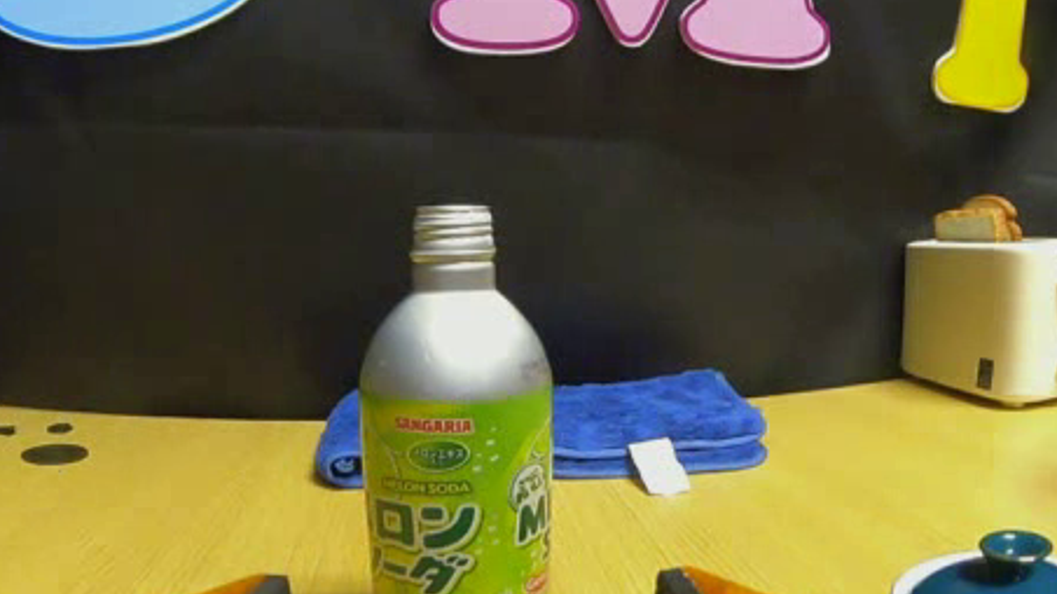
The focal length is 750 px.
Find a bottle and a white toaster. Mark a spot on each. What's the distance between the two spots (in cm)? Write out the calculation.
Bottle: pixel (454, 387), depth ≈ 21.9 cm
White toaster: pixel (995, 293), depth ≈ 55.2 cm
Offset across the image ≈ 48.1 cm
Depth offset = 55.2 - 21.9 = 33.3 cm
Distance = sqrt(offset across the image^2 + depth offset^2) = sqrt(48.1^2 + 33.3^2) = 58.5 cm
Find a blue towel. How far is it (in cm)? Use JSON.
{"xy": [684, 405], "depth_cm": 55.1}
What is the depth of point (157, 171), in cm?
54.1
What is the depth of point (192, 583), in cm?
31.6
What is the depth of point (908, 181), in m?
0.635
